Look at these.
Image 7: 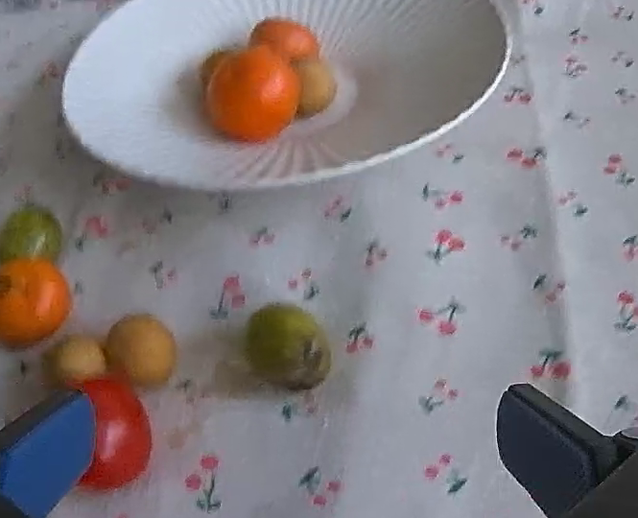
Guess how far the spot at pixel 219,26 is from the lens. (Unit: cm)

Around 37.8 cm.

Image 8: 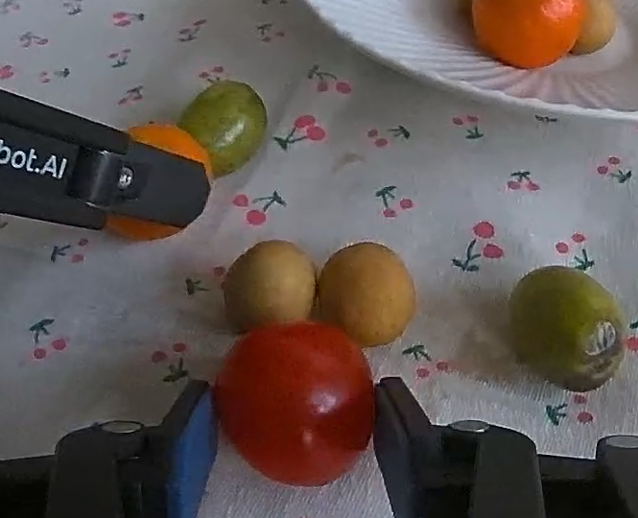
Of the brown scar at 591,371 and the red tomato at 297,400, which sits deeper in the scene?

The brown scar.

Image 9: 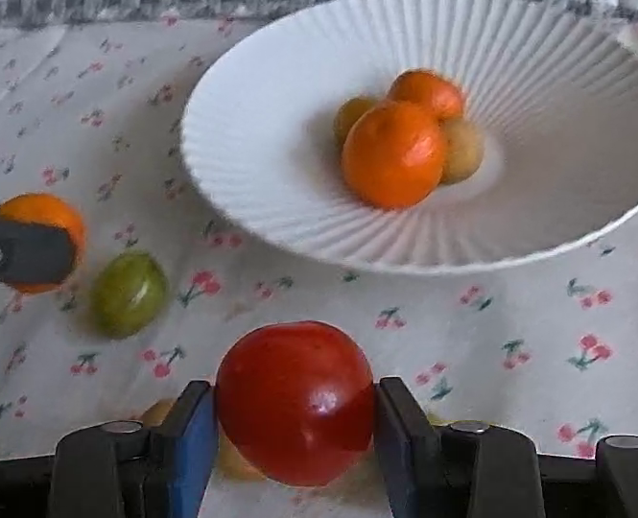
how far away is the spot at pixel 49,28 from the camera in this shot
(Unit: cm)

Around 47.5 cm.

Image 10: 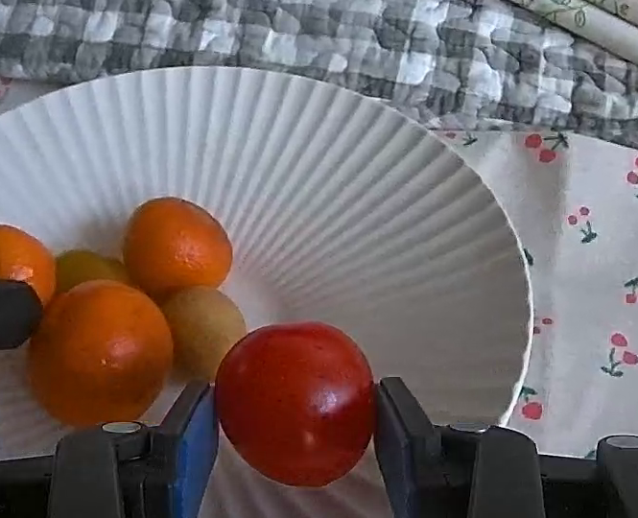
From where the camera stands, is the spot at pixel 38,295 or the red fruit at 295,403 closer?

The red fruit at 295,403.

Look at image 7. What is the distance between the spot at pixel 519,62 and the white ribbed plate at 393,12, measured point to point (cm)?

Around 7.2 cm.

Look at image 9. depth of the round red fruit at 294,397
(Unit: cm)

Around 12.9 cm.

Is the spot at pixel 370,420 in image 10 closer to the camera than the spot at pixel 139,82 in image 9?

Yes.

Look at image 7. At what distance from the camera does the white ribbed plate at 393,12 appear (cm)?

Around 36.3 cm.

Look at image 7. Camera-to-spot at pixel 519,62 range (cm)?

Around 35.8 cm.

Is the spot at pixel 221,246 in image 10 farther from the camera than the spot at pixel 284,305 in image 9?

No.

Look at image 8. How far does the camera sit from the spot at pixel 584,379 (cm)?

Around 16.5 cm.

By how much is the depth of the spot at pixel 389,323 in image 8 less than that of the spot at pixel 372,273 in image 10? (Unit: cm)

4.8 cm.

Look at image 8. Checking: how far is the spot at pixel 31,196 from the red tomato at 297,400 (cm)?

Around 5.9 cm.

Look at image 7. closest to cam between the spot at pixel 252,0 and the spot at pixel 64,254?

The spot at pixel 64,254.

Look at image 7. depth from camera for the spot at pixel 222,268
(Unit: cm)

Around 28.7 cm.

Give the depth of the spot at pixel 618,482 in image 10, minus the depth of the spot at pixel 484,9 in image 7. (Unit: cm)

-24.9 cm.

